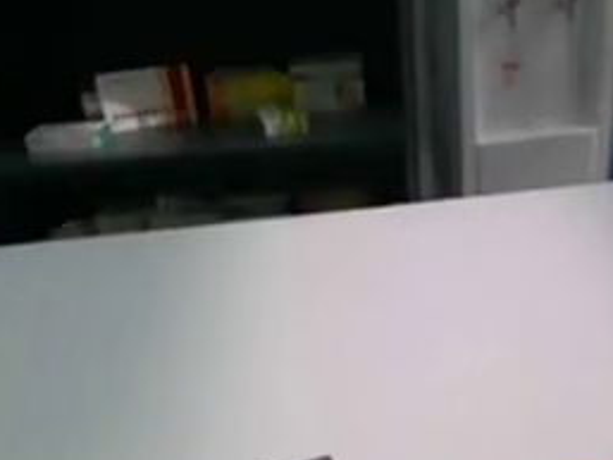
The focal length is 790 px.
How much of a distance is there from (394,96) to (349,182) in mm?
218

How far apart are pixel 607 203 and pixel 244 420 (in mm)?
260

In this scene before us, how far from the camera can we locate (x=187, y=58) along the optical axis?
1.70 metres

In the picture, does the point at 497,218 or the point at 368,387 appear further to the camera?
the point at 497,218

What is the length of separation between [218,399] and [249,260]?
0.12 meters

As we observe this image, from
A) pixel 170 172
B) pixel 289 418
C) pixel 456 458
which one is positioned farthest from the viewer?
pixel 170 172

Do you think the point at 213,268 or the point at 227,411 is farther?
the point at 213,268

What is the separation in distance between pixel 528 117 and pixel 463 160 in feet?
0.48

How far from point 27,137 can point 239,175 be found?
416 millimetres

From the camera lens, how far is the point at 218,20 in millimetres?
1666

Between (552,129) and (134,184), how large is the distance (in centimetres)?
90.5

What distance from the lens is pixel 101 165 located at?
1533 mm

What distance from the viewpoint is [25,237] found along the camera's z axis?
1.86 meters

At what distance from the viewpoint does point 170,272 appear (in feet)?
1.46

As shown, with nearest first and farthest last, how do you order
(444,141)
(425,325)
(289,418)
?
(289,418)
(425,325)
(444,141)

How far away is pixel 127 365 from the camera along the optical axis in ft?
1.24

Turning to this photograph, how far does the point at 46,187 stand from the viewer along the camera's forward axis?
1815 mm

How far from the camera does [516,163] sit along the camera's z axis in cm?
146.1

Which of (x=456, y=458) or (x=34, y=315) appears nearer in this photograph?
(x=456, y=458)

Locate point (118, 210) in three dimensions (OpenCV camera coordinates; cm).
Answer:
(-39.8, -3.7, 181.2)

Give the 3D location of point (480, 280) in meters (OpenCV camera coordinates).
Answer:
(0.091, 0.026, 0.401)

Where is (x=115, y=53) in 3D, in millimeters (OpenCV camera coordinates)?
(-372, -351, 1698)

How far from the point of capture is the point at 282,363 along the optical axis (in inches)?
14.23
